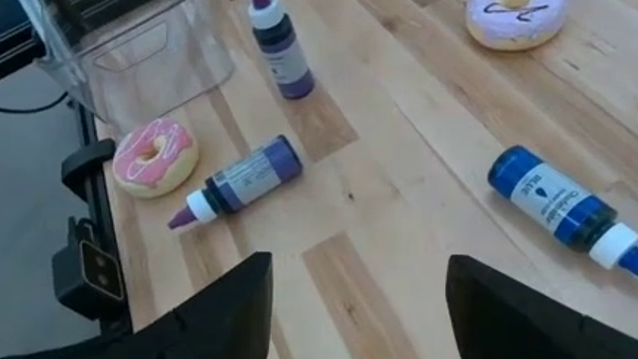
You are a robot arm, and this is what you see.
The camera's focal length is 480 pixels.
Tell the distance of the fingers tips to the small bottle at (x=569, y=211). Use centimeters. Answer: Roughly 23.2 centimeters
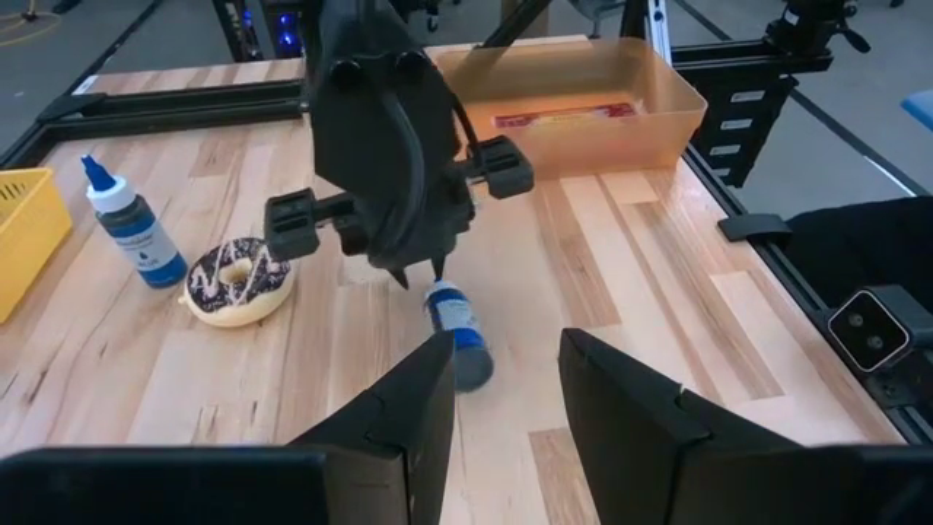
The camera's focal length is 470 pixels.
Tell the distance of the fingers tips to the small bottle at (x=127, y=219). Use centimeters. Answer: Roughly 36.7 centimeters
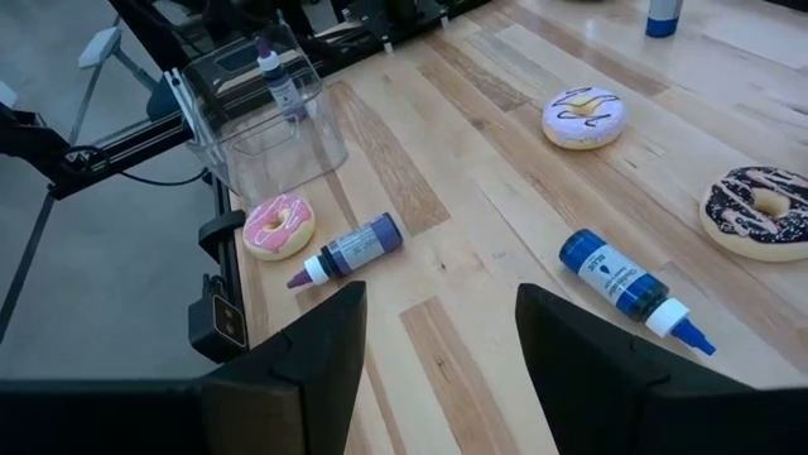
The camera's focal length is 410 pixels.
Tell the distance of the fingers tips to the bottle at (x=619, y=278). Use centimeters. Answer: Roughly 24.3 centimeters
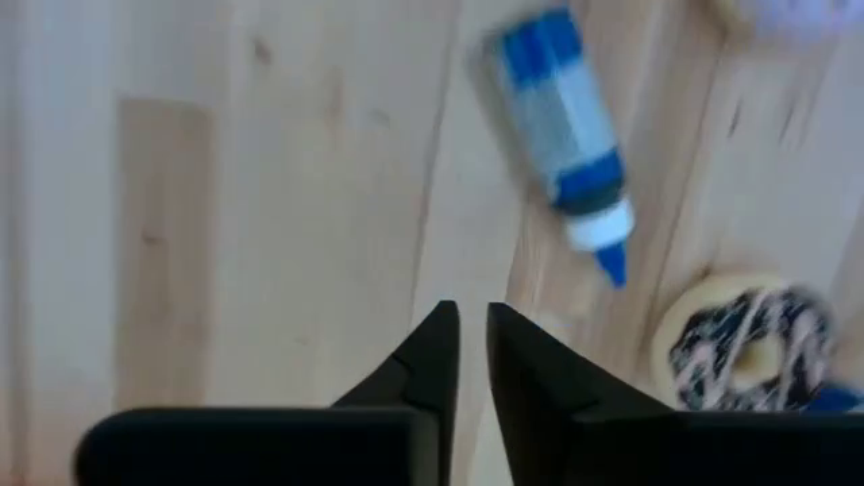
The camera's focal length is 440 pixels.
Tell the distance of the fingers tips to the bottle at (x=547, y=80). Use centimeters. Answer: Roughly 10.1 centimeters
